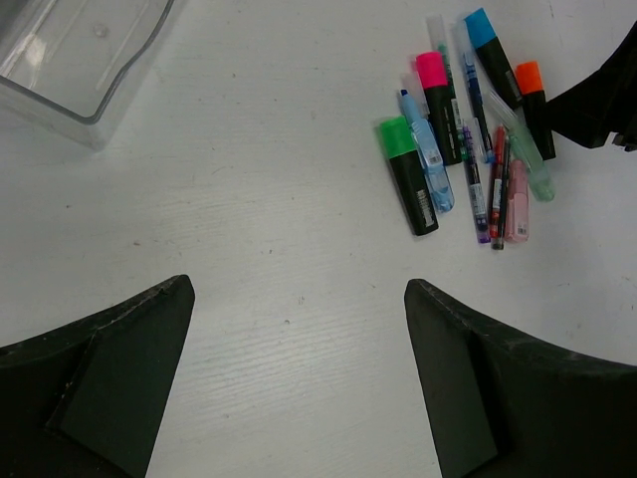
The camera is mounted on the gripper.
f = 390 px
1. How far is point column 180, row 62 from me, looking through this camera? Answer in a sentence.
The estimated depth of point column 180, row 62 from the camera is 11.2 inches.
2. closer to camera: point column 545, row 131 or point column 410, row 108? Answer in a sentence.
In the depth comparison of point column 545, row 131 and point column 410, row 108, the closer one is point column 410, row 108.
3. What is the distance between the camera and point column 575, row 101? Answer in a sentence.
The z-distance from the camera to point column 575, row 101 is 14.0 inches.
